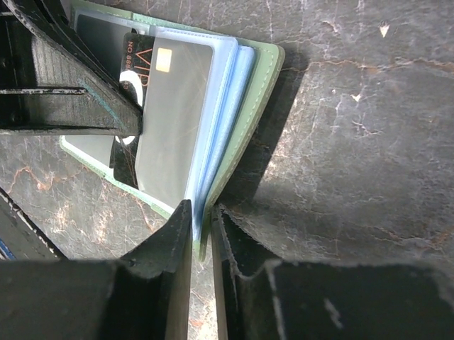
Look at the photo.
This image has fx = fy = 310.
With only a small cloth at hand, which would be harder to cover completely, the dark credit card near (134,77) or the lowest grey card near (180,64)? the lowest grey card
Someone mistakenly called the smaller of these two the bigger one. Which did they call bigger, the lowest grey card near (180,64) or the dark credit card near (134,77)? the dark credit card
